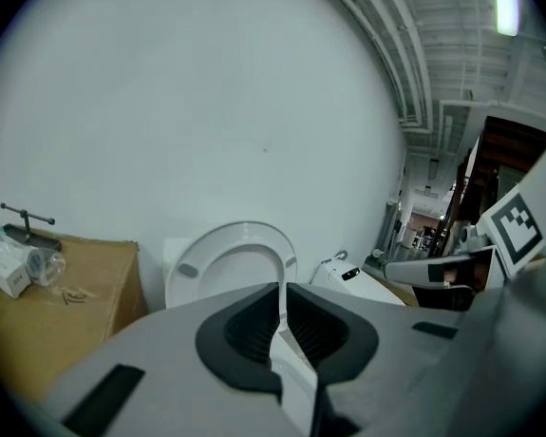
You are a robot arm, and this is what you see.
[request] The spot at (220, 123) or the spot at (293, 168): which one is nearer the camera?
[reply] spot at (220, 123)
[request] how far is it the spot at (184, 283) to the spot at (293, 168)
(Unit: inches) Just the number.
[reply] 23.0
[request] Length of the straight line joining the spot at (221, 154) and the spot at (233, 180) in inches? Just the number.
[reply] 3.8
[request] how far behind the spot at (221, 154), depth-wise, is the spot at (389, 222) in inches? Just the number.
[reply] 51.9
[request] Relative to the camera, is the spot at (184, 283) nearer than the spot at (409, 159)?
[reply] yes
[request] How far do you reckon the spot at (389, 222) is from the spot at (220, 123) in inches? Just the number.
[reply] 93.2
